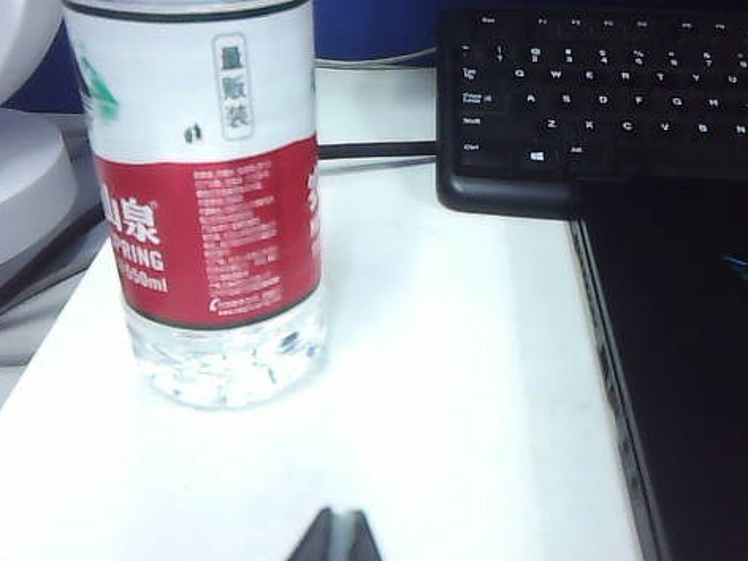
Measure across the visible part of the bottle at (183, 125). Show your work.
Actual span ≈ 5.8 cm
Opposite edges: (89, 129), (314, 120)
Apparent span = √((314 - 89)² + (129 - 120)²) = 225 px
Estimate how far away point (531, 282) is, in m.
0.296
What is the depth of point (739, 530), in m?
0.174
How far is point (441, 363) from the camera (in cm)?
25.3
